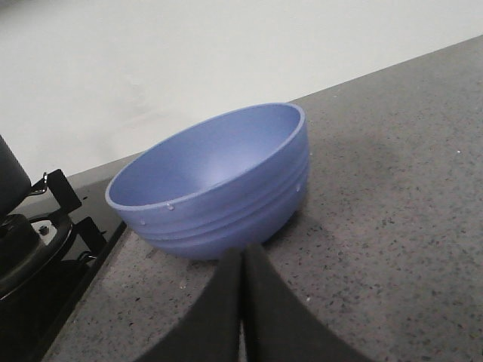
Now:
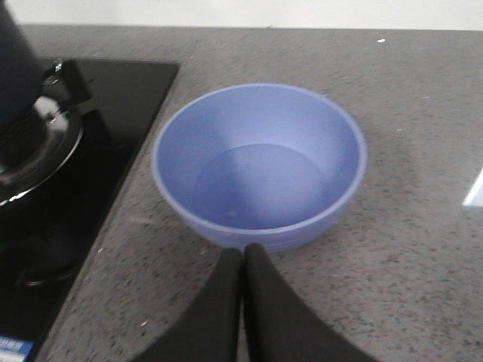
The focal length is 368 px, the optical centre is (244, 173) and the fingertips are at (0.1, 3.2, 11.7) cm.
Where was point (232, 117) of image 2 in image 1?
[192, 157]
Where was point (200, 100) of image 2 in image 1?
[155, 146]
